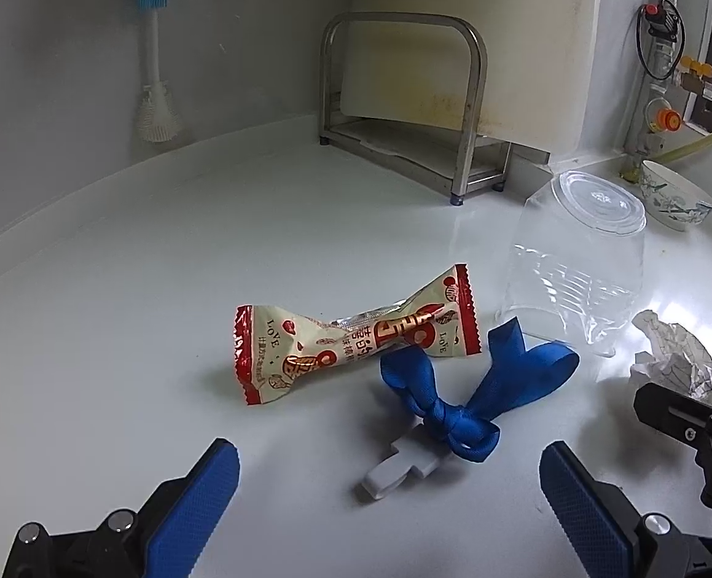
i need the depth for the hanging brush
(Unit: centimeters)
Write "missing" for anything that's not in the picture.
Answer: 28.3 cm.
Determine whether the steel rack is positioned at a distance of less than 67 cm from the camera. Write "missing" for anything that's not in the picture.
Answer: Yep.
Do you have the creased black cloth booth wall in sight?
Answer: Nope.
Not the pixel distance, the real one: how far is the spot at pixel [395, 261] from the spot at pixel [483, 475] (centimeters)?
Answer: 15.5 cm.
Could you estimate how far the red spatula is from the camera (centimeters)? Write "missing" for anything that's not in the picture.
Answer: missing
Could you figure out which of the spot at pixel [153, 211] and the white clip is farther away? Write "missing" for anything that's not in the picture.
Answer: The spot at pixel [153, 211].
